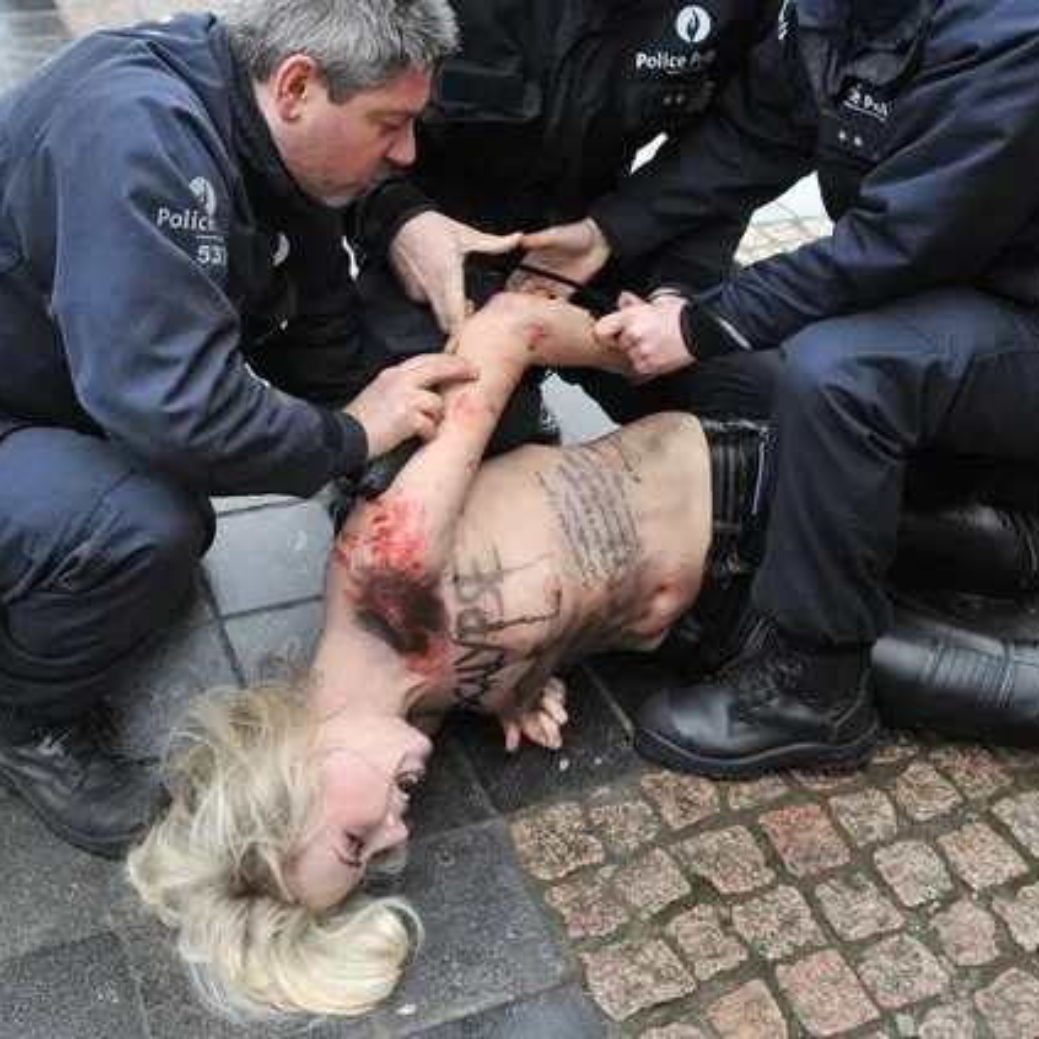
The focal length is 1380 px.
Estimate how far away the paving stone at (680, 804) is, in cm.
306.6
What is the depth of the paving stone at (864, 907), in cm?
282.2
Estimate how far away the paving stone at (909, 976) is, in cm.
269.3
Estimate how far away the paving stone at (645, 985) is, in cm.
267.2
